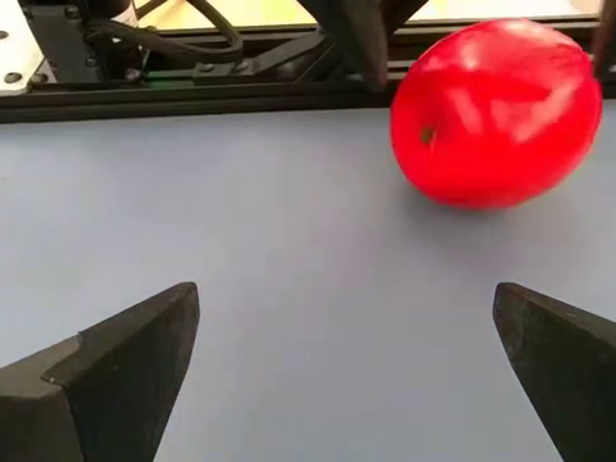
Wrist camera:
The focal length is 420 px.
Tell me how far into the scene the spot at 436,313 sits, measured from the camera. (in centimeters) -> Around 16.9 centimeters
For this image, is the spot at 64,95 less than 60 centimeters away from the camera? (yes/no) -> Yes
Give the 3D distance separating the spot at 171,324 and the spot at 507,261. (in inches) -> Around 6.0 inches
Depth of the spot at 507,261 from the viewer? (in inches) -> Around 7.2 inches
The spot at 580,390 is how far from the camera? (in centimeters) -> Around 7.7 centimeters
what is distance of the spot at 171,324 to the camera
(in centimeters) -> Around 8.9 centimeters
